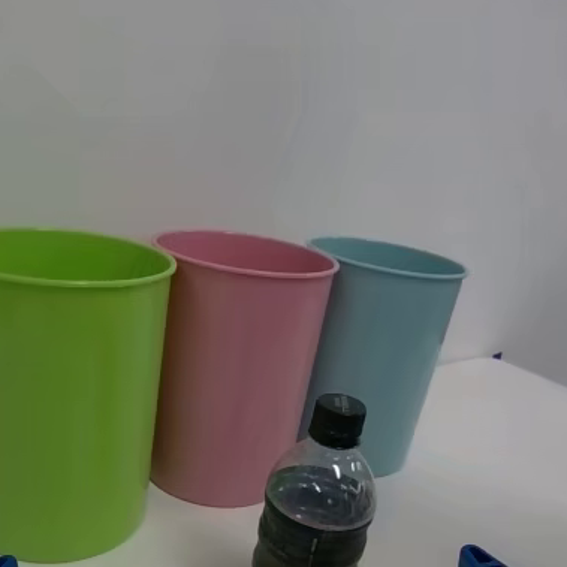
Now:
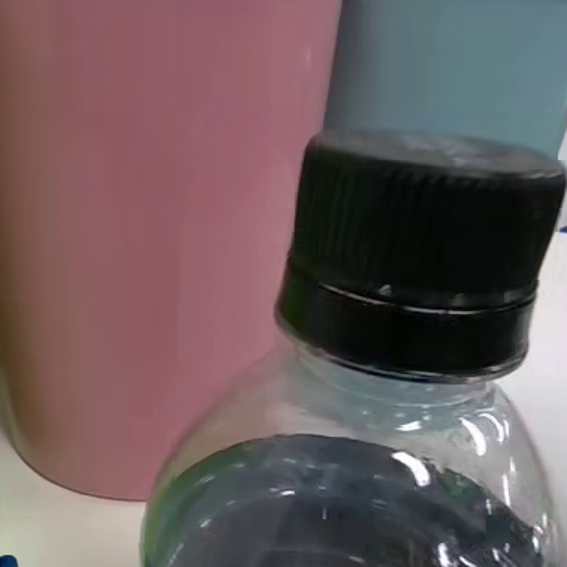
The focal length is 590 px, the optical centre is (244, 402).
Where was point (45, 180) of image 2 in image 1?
[201, 357]
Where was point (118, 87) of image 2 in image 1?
[239, 328]
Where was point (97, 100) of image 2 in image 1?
[230, 332]
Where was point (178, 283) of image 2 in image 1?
[251, 402]
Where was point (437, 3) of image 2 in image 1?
[376, 281]
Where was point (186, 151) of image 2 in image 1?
[262, 351]
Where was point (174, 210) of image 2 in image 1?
[254, 372]
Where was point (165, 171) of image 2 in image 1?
[253, 358]
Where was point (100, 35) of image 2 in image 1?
[236, 310]
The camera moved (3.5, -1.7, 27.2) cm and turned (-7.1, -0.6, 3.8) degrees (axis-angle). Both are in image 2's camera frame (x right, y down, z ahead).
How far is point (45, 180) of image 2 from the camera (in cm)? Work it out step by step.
In image 1: (201, 357)
Lens distortion: small
Without the rotation = (201, 357) rotated by (7.1, 0.6, -3.8) degrees = (201, 285)
Parallax in x = 201 − 45 = 156 px
Pixels from centre = 201 − 244 = -43 px
Depth = (focal length × move right − pixels from centre × move ahead) ÷ parallax = (590 × 3.5 − (-43) × 27.2) ÷ 156 = (2065 − (-1169.6)) ÷ 156 = 3234.6 ÷ 156 = 20.7 cm
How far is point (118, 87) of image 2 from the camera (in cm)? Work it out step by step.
In image 1: (239, 328)
Lens distortion: small
Without the rotation = (239, 328) rotated by (7.1, 0.6, -3.8) degrees = (238, 253)
Parallax in y = 253 − 87 = 166 px
Pixels from centre = 253 − 402 = -149 px
Depth = (focal length × move down − pixels from centre × move ahead) ÷ parallax = (590 × (-1.7) − (-149) × 27.2) ÷ 166 = (-1003 − (-4052.8)) ÷ 166 = 3049.8 ÷ 166 = 18.4 cm
